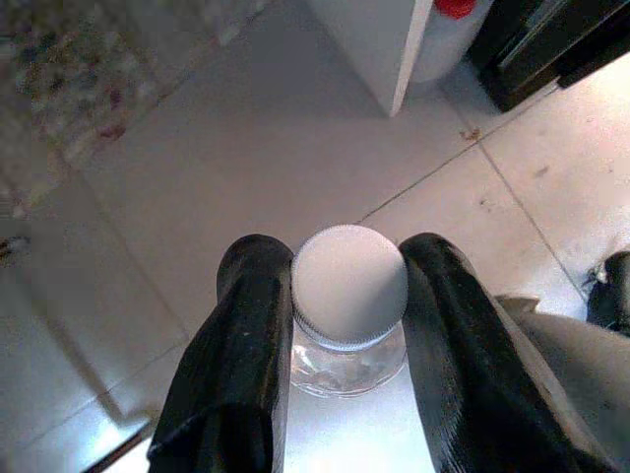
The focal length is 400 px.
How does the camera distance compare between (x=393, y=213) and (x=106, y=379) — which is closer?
(x=393, y=213)

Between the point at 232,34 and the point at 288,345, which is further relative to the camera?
the point at 232,34

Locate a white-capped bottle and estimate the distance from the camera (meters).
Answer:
[349,296], 0.088 meters

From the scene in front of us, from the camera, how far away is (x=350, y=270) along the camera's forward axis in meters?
0.090

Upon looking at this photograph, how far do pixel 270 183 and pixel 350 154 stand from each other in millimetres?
144

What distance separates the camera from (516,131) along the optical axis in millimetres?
613

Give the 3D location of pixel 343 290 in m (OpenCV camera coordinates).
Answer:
(0.005, 0.012, 0.088)

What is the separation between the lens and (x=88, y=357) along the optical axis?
30.45 inches

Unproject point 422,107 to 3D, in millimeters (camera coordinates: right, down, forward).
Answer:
(162, -203, 628)

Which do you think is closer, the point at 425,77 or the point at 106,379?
the point at 425,77

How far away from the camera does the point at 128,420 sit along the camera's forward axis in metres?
0.769

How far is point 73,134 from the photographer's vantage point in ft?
2.409

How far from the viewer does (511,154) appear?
61.7cm

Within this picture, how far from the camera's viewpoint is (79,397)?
2.579 feet

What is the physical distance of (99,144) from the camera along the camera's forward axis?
2.389ft

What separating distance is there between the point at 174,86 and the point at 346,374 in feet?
2.316

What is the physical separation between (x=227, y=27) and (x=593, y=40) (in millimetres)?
533

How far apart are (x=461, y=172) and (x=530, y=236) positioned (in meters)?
0.146
